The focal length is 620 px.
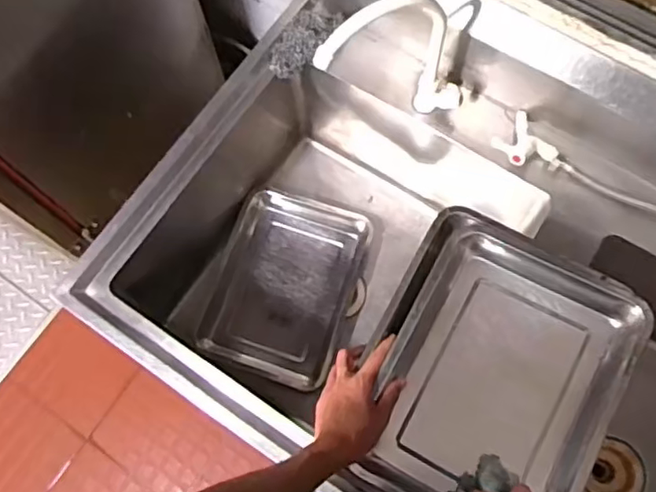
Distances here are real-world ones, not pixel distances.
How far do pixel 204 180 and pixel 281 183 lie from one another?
26.9 centimetres

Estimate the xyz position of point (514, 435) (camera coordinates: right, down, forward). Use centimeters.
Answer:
(23.8, 24.2, 79.2)

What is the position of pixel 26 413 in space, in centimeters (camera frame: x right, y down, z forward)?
(-79.4, 44.2, 163.7)

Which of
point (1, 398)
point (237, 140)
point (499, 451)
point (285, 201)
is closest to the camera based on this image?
point (499, 451)

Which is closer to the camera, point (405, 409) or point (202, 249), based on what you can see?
point (405, 409)

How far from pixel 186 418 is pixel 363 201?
720mm

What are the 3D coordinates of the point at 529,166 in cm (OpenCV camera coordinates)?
(32.3, -12.8, 99.5)

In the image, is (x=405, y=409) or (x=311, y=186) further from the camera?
(x=311, y=186)

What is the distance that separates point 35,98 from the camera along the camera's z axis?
1.022m

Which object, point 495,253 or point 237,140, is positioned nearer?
point 495,253

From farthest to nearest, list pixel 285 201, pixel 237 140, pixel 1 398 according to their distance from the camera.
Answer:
pixel 1 398
pixel 285 201
pixel 237 140

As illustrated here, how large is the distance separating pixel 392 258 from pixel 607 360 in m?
0.512

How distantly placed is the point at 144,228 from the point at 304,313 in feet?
1.271

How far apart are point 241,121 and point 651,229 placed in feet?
2.271

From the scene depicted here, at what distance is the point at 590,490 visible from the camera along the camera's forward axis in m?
1.157

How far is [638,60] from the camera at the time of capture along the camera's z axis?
2.803 ft

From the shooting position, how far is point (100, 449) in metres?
1.586

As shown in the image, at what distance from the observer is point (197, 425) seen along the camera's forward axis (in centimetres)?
155.6

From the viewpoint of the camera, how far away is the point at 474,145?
993mm

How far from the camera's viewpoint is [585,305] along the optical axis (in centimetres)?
80.2

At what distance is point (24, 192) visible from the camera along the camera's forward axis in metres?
1.089

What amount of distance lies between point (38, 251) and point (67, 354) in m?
0.317

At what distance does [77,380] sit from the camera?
1.645m
